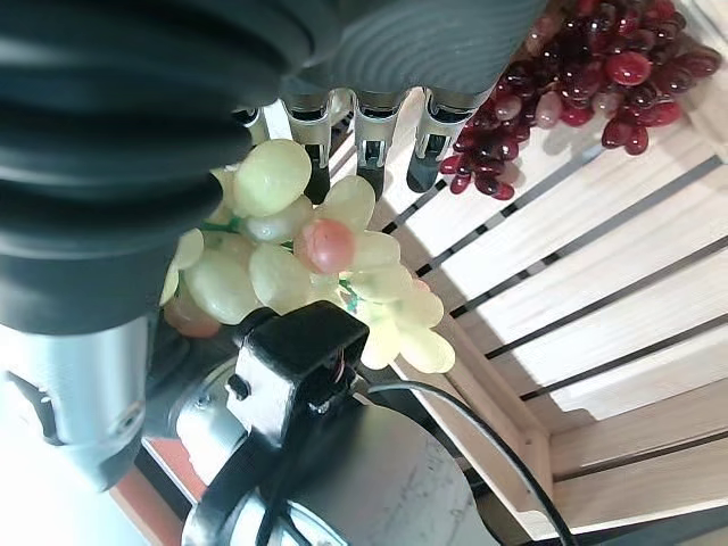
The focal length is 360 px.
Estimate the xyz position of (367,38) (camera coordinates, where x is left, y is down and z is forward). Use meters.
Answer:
(-0.005, -0.050, 0.073)

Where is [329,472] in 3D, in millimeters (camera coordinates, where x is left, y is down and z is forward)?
(6, 67, 132)

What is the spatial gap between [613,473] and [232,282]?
450 millimetres

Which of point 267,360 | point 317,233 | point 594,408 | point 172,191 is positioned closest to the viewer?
point 172,191

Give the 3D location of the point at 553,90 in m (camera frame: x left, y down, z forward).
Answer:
(-0.174, -0.165, 0.304)

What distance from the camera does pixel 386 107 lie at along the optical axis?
5.40 inches

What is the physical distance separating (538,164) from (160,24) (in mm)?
393

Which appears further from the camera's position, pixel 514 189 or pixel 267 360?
pixel 514 189

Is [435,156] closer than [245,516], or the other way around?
[245,516]

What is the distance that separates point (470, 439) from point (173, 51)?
1.400 feet

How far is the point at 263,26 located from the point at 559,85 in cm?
33.8

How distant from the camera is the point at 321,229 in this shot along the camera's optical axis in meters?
0.15

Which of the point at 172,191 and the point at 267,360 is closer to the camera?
the point at 172,191

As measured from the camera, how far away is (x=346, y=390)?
144 mm

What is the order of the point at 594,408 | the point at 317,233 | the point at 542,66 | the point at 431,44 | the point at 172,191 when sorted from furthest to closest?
the point at 594,408, the point at 542,66, the point at 317,233, the point at 431,44, the point at 172,191

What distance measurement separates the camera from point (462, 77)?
9.0cm

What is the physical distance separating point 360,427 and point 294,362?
0.05 m

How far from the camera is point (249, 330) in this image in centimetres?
13.0

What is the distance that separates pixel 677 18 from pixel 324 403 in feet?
1.17

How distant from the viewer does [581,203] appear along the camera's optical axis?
358mm

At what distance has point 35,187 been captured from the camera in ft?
0.14

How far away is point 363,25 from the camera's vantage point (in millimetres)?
71

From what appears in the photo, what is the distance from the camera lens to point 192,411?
17.0 cm
